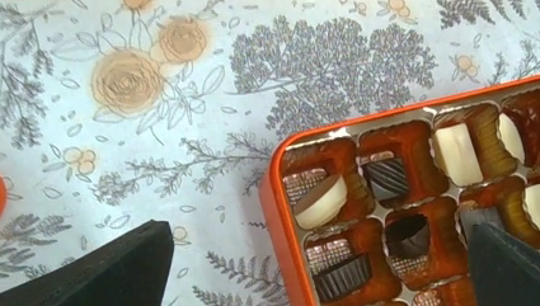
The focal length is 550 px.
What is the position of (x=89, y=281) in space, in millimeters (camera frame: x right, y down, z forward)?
(-32, 23, 101)

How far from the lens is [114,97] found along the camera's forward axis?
32.0cm

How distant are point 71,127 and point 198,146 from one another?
69 mm

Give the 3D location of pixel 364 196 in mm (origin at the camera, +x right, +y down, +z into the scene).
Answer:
(50, 23, 287)

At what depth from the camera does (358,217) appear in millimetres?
288

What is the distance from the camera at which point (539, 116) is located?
0.319 m

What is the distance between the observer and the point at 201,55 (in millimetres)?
333

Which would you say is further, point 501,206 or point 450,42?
point 450,42

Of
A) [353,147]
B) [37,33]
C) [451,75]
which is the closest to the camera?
[353,147]

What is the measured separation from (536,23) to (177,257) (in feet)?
0.943

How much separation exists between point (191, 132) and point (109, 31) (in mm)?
77

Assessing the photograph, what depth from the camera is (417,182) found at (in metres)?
0.312

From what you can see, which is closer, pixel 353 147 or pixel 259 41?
pixel 353 147

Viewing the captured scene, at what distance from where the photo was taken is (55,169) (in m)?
0.306

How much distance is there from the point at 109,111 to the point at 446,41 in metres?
0.216

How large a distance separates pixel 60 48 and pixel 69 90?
2.6 centimetres

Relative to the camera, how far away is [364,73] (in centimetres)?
34.2

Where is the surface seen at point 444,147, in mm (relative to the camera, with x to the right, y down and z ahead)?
(103, -3, 314)

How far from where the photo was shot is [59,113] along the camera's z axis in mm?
314

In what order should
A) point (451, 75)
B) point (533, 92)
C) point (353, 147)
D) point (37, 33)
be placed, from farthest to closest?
point (451, 75), point (37, 33), point (533, 92), point (353, 147)

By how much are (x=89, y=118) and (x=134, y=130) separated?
0.025m

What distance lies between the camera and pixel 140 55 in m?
0.328

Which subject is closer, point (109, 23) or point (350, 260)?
point (350, 260)
